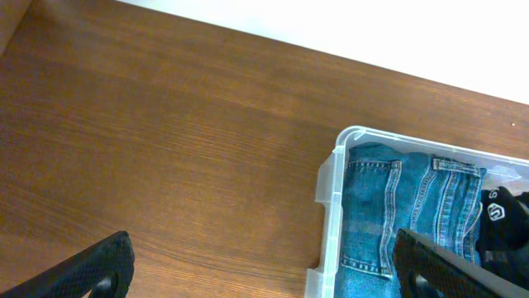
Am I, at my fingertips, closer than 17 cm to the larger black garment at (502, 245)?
no
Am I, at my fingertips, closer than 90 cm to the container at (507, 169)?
yes
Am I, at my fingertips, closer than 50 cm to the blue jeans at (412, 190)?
yes
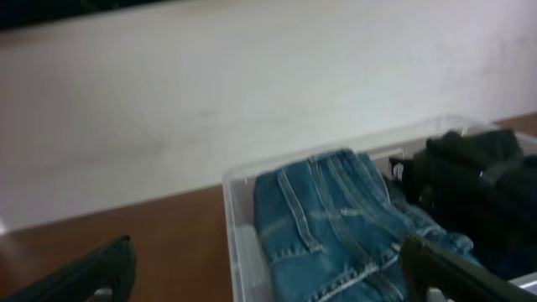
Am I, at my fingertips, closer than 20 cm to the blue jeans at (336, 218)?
no
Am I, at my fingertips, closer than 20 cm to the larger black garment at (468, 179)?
no
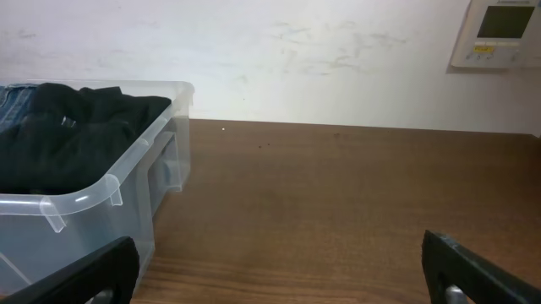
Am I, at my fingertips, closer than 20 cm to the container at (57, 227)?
yes
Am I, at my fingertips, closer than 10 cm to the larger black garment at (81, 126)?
no
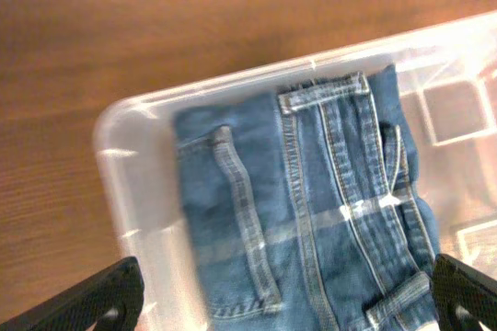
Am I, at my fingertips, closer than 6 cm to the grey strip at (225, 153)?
no
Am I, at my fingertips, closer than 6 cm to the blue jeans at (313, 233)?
no
